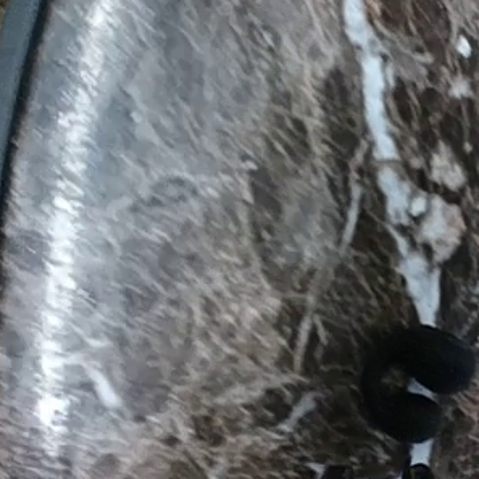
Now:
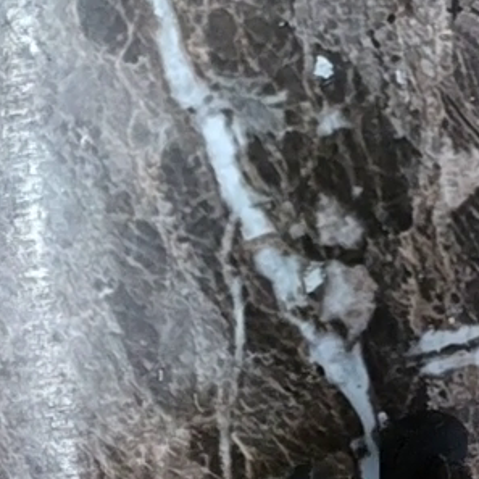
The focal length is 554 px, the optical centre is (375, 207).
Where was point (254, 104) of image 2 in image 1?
[406, 57]
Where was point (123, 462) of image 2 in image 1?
[214, 315]
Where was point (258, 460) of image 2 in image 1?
[330, 346]
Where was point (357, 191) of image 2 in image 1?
[467, 147]
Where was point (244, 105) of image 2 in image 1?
[398, 56]
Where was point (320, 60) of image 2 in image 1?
[462, 40]
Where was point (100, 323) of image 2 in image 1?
[236, 190]
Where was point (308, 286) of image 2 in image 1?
[413, 210]
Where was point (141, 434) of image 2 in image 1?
[238, 294]
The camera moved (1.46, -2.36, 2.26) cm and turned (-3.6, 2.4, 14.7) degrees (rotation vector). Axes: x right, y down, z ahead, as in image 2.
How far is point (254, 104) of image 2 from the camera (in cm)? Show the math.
In image 1: (406, 57)
Lens distortion: small
Corrected for the turn = (406, 57) rotated by (3.6, -2.4, -14.7) degrees = (339, 19)
Shift in x = 339 - 254 = 85 px
Pixels from centre = 339 - 375 = -36 px
Depth = (focal length × move right - pixels from centre × move ahead) / shift = (554 × 1.46 - (-36) × 2.26) / 85 = (808.84 - (-81.36)) / 85 = 890.2 / 85 = 10.5 cm
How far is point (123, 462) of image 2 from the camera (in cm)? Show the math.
In image 1: (214, 315)
Lens distortion: too large to triangulate
Estimated depth ≈ 8.9 cm
